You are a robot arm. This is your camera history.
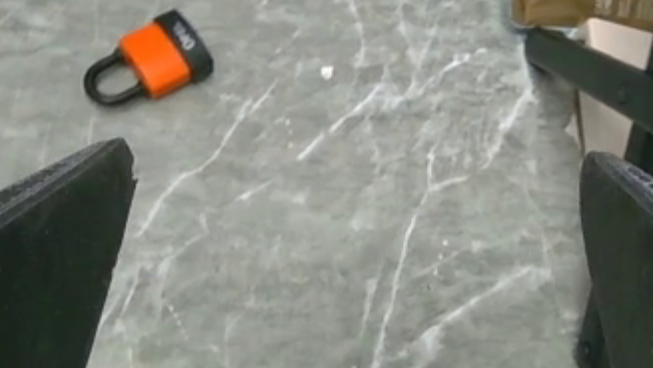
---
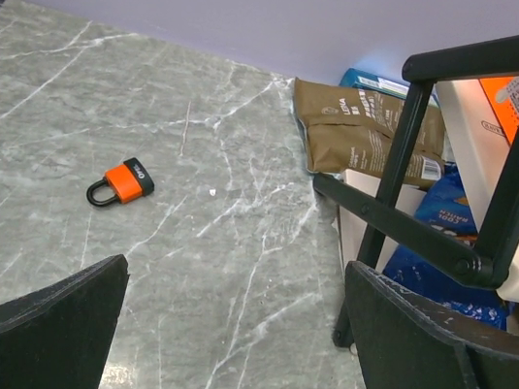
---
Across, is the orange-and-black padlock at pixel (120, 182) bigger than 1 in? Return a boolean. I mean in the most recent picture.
True
